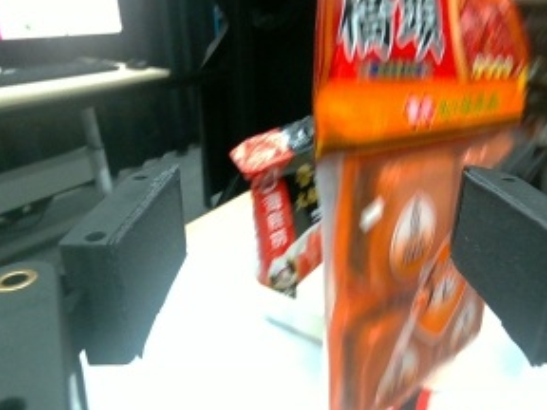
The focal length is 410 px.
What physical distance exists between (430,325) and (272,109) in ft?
4.593

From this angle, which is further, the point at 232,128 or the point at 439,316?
the point at 232,128

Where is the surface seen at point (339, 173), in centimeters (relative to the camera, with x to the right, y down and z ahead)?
(2.4, -1.2, 15.1)

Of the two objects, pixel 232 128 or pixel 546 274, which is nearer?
pixel 546 274

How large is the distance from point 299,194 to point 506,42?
24.7cm

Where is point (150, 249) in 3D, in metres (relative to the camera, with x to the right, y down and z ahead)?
(-0.026, 0.010, 0.090)

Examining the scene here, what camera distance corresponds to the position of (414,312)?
20.0 cm

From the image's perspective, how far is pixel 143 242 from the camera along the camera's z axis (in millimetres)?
86

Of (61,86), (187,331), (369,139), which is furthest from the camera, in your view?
(61,86)

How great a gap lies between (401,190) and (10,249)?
205.6cm

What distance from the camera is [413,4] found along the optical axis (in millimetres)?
163

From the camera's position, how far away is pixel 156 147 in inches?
102.82

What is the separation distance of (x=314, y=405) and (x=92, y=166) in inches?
67.21

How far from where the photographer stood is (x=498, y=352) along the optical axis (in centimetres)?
40.7

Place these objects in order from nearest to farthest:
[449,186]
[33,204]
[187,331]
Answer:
[449,186], [187,331], [33,204]

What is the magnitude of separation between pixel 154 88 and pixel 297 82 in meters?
0.480

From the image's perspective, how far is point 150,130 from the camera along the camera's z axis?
2.552 m

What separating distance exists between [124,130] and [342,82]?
97.43 inches

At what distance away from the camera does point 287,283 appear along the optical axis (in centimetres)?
43.6

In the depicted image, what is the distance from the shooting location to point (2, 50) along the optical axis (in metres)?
1.579

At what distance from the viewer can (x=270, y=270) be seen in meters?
0.424

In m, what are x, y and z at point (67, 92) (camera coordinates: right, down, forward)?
(-0.577, -0.318, 1.180)
